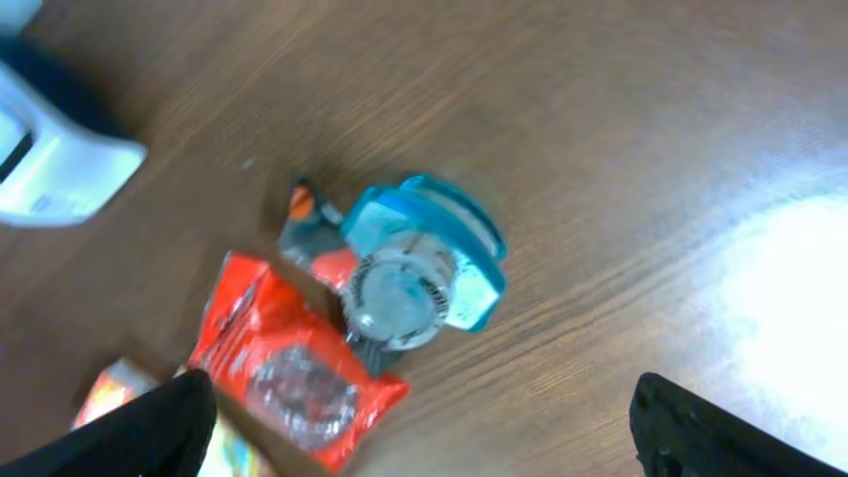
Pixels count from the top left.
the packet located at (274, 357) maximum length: 0.15 metres.
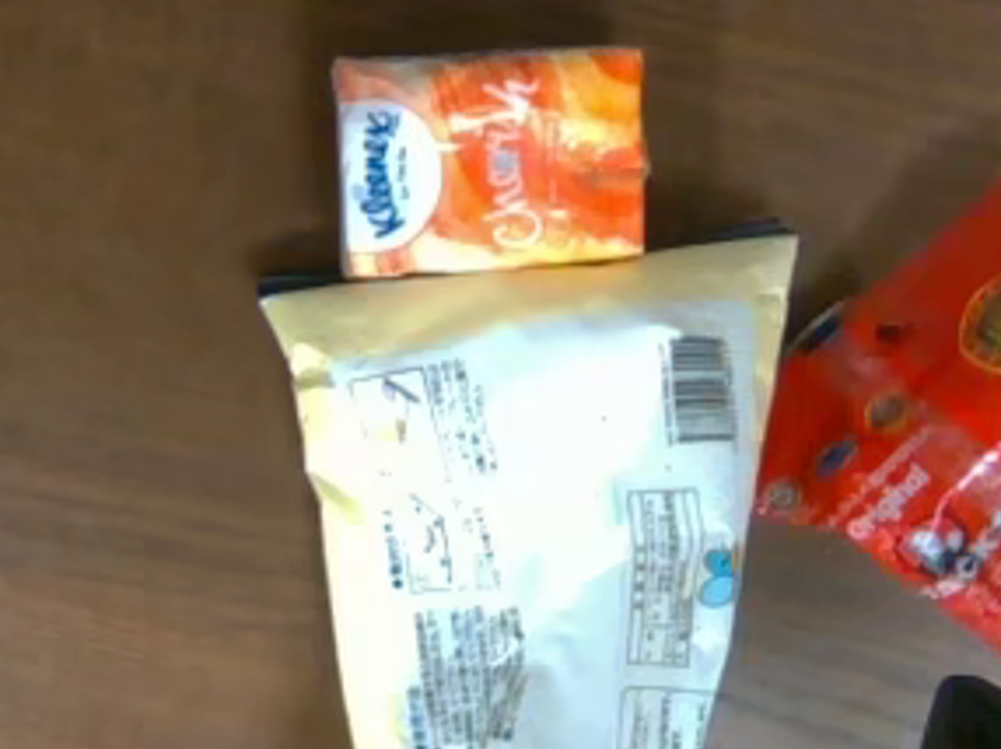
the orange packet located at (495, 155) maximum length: 0.07 metres.
